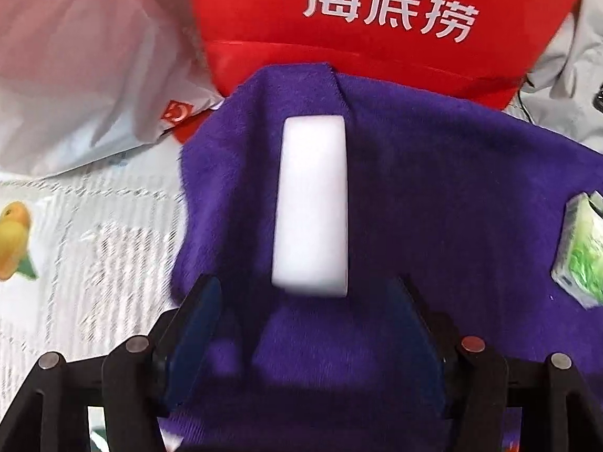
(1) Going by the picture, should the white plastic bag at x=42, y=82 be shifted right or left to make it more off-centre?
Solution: left
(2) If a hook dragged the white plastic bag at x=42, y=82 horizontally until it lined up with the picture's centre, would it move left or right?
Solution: right
